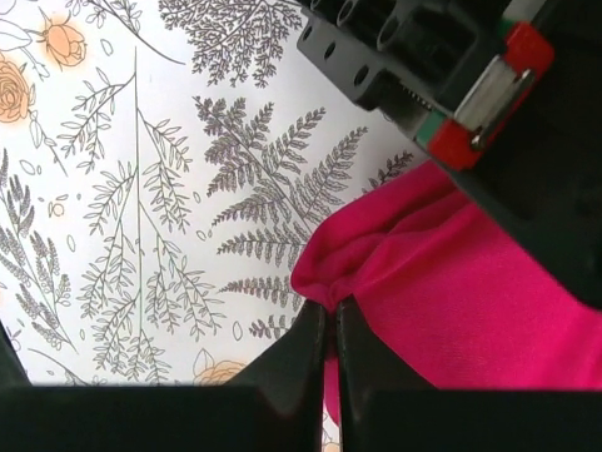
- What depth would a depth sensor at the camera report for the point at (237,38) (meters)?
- Approx. 0.193 metres.
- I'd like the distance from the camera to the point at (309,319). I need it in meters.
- Approx. 0.115 metres.
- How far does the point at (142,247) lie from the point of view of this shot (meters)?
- Approx. 0.229 metres.
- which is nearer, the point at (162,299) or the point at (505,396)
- The point at (505,396).
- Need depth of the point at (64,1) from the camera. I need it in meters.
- Approx. 0.211 metres.
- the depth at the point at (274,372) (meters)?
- Approx. 0.085 metres.
